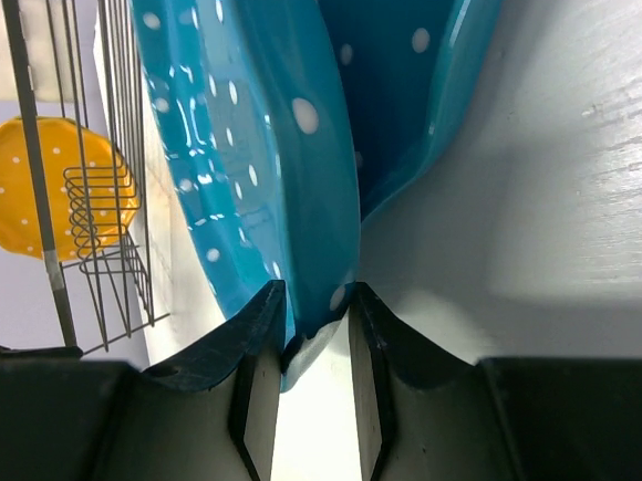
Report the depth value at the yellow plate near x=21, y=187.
Depth: 524 mm.
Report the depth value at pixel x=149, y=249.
Depth: 578 mm.
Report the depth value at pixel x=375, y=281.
Depth: 177 mm.
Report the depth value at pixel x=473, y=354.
Depth: 140 mm.
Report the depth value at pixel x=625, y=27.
Depth: 90 mm.
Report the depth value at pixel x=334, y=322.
Depth: 128 mm.
